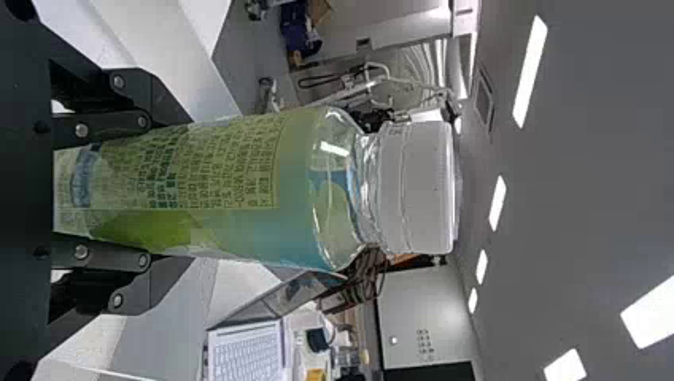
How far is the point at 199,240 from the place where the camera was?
0.377ft

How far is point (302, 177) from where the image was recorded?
9.7 cm

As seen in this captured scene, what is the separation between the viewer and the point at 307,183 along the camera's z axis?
0.316 feet
